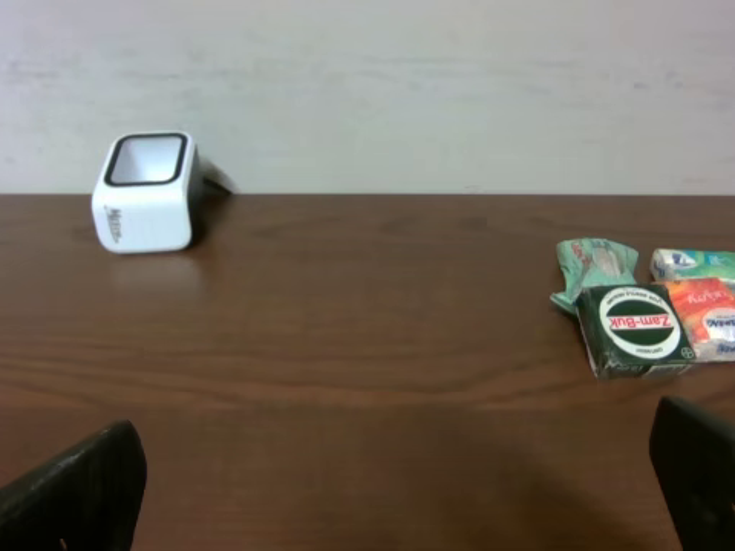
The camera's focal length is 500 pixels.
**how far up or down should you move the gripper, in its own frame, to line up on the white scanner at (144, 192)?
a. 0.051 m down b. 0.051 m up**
a.

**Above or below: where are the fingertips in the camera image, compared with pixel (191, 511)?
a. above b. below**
a.

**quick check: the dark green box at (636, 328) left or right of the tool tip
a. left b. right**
b.

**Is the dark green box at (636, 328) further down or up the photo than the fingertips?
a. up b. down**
a.

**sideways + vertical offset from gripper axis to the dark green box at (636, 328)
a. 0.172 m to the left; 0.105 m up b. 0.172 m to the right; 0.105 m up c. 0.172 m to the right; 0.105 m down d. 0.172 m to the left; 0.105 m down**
c.

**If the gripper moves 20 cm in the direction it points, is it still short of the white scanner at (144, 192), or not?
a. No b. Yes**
b.

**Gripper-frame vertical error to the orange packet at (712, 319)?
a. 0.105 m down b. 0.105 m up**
a.

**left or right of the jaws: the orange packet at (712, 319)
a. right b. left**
a.

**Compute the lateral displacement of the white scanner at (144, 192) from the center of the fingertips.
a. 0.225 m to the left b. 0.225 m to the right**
a.

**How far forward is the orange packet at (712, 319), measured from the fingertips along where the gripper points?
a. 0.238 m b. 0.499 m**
a.

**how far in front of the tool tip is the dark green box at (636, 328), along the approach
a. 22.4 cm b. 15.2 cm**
a.

